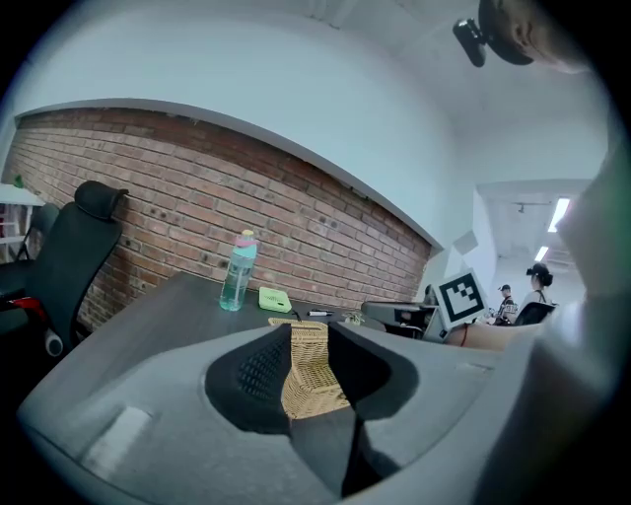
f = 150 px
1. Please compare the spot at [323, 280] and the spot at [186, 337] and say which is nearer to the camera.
I'd say the spot at [186, 337].
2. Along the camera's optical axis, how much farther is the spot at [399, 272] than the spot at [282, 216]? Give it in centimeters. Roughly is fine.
By about 36 centimeters.
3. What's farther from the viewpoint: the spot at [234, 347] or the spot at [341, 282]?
The spot at [341, 282] is further away.
